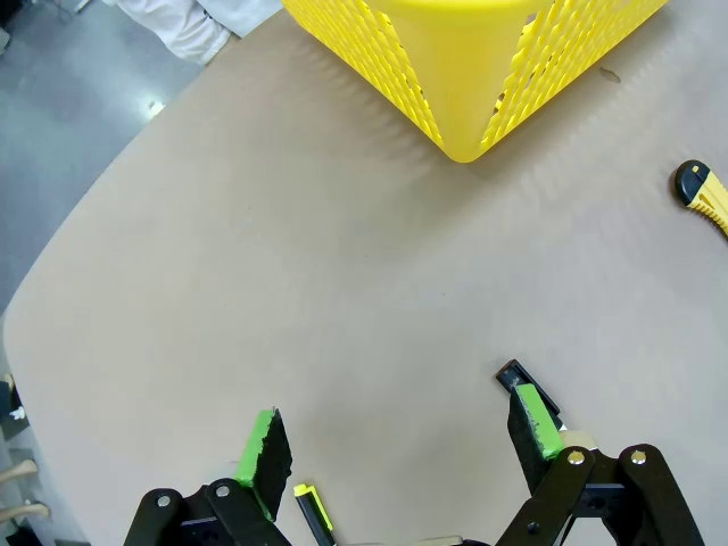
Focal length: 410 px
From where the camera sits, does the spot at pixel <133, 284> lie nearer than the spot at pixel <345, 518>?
Nope
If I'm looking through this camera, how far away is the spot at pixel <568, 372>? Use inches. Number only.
8.6
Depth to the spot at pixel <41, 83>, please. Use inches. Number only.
71.8
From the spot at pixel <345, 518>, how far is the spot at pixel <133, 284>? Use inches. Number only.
9.3
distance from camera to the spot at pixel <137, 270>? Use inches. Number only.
11.7
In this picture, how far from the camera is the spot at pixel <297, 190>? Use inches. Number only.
10.8
